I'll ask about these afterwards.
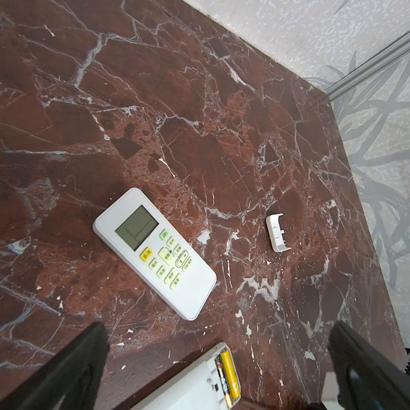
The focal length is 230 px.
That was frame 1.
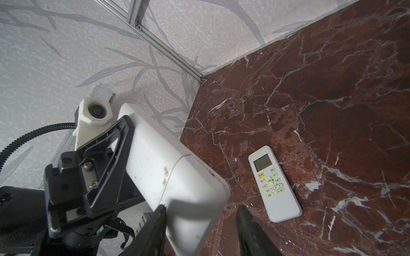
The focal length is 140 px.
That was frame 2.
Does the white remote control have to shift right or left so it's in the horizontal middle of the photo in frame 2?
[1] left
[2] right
1

